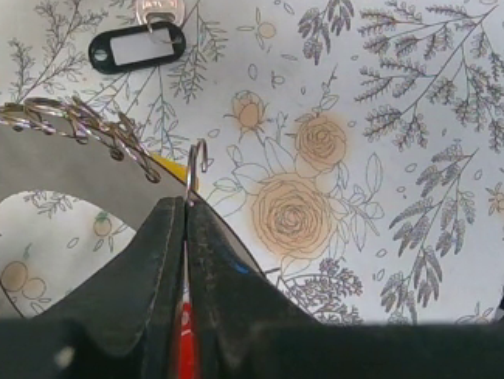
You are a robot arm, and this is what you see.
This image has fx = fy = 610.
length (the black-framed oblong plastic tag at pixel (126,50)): 0.048 metres
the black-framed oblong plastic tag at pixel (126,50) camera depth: 0.298 metres
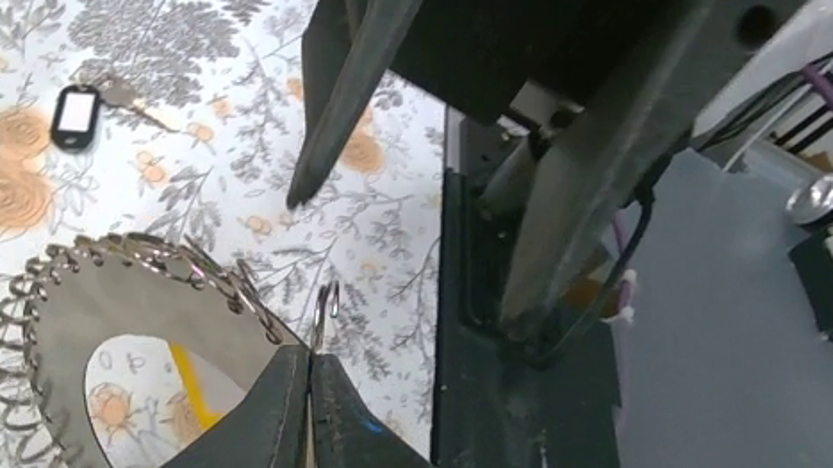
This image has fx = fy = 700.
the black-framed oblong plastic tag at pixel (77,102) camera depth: 0.371 metres
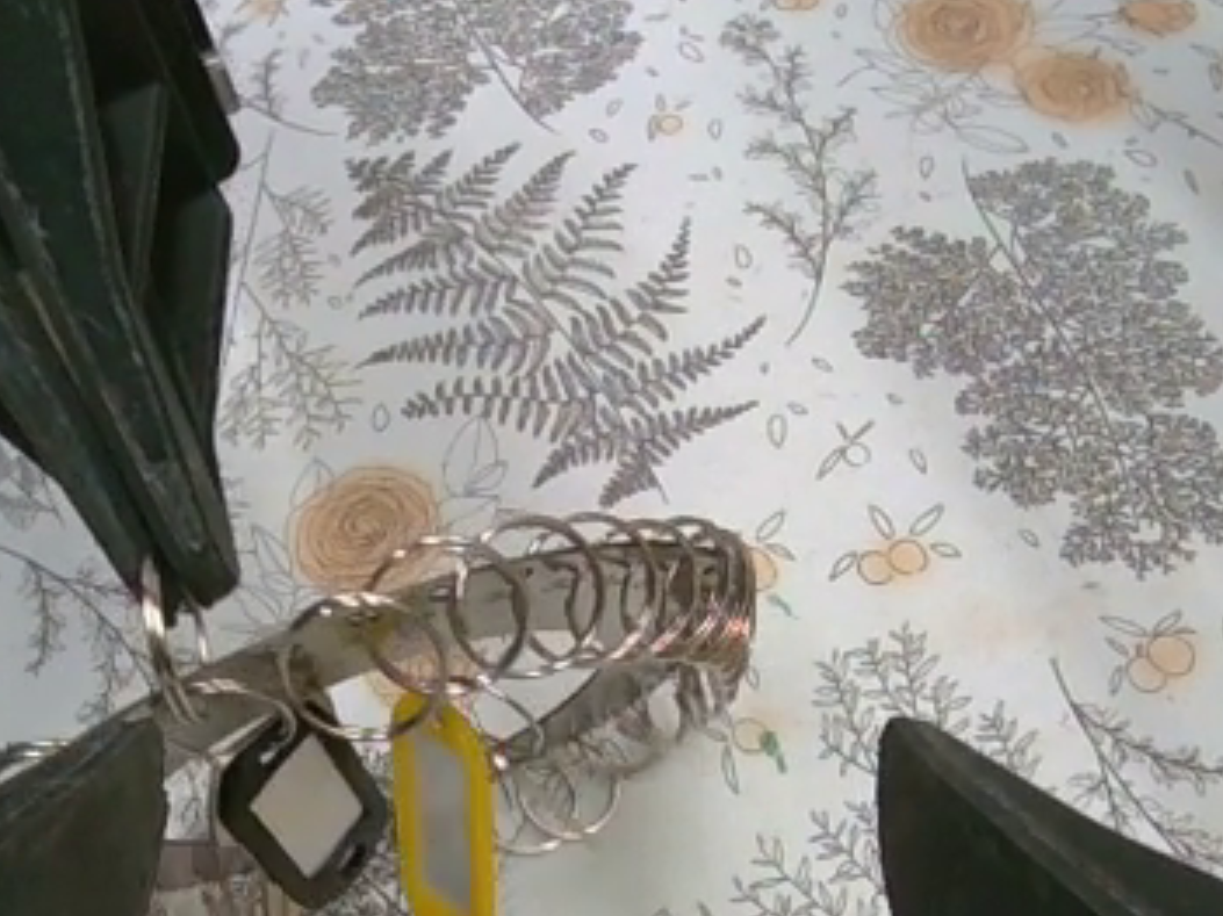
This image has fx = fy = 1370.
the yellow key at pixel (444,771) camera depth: 0.210 metres
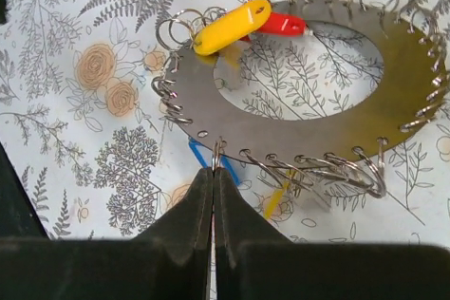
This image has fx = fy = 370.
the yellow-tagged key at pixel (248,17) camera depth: 0.195 metres
